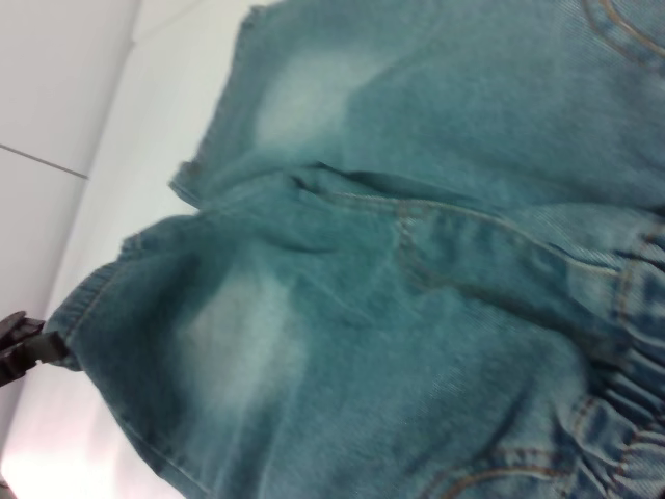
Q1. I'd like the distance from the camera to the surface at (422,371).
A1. 29.2 centimetres

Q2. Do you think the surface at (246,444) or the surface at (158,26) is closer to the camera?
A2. the surface at (246,444)

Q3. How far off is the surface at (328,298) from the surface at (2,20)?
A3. 72.8 centimetres

